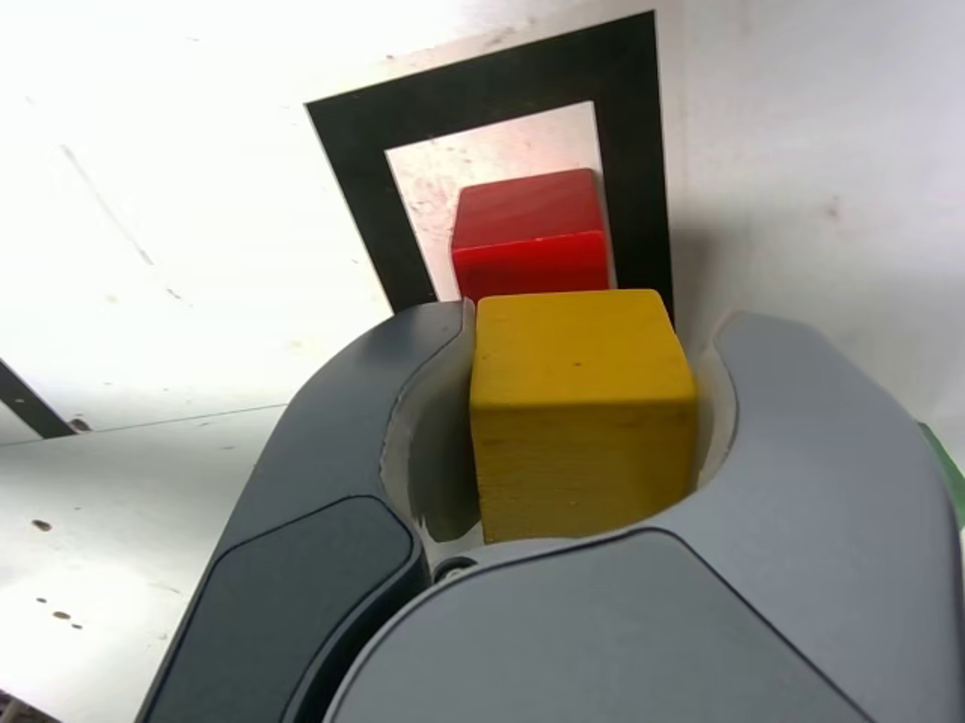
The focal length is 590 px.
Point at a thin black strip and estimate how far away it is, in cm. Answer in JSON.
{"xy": [605, 64], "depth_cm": 15.6}
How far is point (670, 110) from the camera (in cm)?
16.2
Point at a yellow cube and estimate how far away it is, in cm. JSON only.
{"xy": [584, 392], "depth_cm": 10.2}
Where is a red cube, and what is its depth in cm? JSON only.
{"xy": [528, 234], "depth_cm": 15.0}
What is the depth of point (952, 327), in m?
0.20
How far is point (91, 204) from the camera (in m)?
0.19
